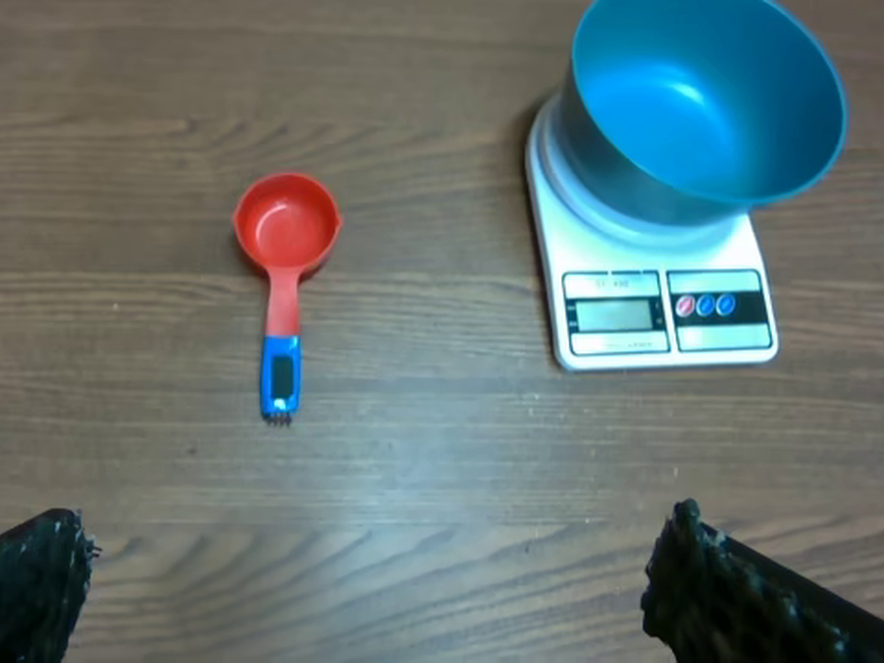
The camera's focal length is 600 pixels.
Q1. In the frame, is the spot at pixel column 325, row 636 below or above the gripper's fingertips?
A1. below

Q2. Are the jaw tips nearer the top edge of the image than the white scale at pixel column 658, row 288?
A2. no

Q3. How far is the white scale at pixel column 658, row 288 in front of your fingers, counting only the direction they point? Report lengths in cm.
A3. 29.6 cm

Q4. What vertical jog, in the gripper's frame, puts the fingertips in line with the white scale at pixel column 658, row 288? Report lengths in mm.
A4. down by 74 mm

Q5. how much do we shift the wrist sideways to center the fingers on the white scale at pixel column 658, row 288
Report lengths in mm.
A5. right by 184 mm

